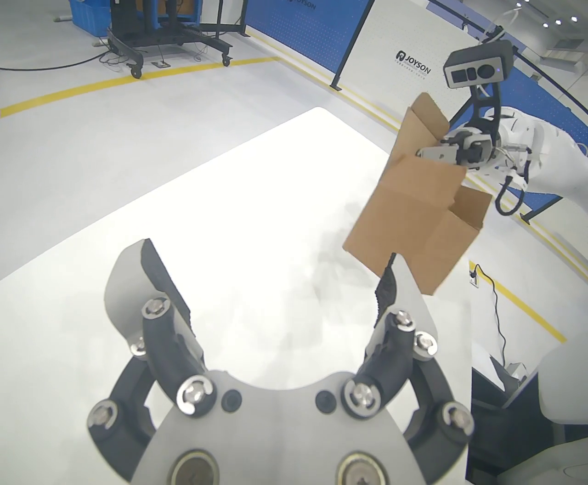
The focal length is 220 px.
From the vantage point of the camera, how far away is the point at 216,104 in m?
1.695

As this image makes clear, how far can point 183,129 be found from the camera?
1.406 meters

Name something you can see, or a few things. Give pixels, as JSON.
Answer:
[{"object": "carton", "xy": [413, 216]}]

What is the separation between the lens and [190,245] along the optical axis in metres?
0.301

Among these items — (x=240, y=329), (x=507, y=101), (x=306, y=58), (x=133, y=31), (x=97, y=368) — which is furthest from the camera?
(x=306, y=58)

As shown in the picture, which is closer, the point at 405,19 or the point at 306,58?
the point at 405,19

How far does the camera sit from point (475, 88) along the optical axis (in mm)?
257

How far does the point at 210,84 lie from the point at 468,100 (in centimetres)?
264.7

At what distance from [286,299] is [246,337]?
0.076 meters

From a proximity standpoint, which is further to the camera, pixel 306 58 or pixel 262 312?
pixel 306 58

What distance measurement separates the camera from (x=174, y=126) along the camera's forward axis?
4.573 ft

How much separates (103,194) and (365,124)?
8.456 feet

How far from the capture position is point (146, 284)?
0.251 ft

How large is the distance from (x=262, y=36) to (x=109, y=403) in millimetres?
4077

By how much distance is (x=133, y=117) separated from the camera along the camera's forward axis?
4.346 feet

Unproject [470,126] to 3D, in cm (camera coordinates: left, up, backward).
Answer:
(-27.0, 17.2, -29.4)

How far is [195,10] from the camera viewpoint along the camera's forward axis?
2.201m

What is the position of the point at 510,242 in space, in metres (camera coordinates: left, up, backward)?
(-2.265, 0.041, -2.025)
